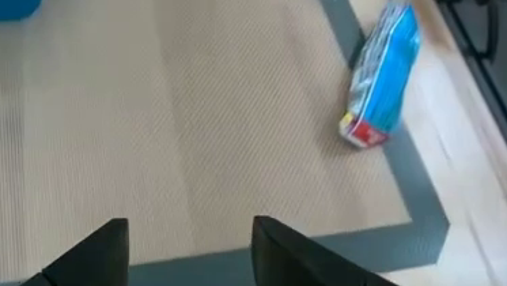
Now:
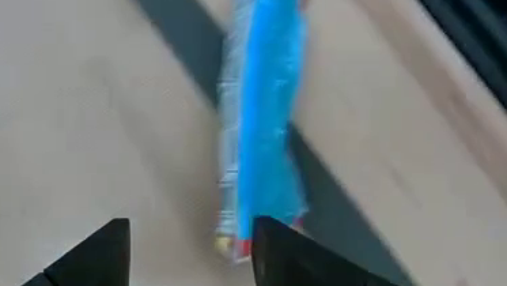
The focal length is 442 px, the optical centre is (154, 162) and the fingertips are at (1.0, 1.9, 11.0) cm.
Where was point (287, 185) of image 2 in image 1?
[395, 105]
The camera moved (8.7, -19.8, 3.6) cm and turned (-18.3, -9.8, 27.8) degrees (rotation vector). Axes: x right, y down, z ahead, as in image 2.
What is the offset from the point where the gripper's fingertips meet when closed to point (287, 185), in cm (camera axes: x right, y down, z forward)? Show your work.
In image 1: (395, 105)
Lens distortion: small
Corrected for the turn = (395, 105) rotated by (18.3, 9.8, -27.8) degrees = (439, -228)
Disparity in y = -228 − 185 = -413 px
Pixels from centre = -228 − 162 = -390 px
Depth = (focal length × move down − pixels from centre × move ahead) / disparity = (442 × (-19.8) − (-390) × 3.6) / (-413) = (-8751.6 − (-1404)) / (-413) = -7347.6 / (-413) = 17.8 cm
Right of the camera = (x − centre x) × depth / focal length = (287 − 154) × 17.8 / 442 = 5.4 cm
Down from the camera = (y − centre y) × depth / focal length = (185 − 162) × 17.8 / 442 = 0.9 cm
From the fingertips = (right, down, depth) − fingertips = (5.4, 0.9, 17.8) − (1.0, 1.9, 11.0) = (4.4, -1.0, 6.8) cm
Between the fingers? no
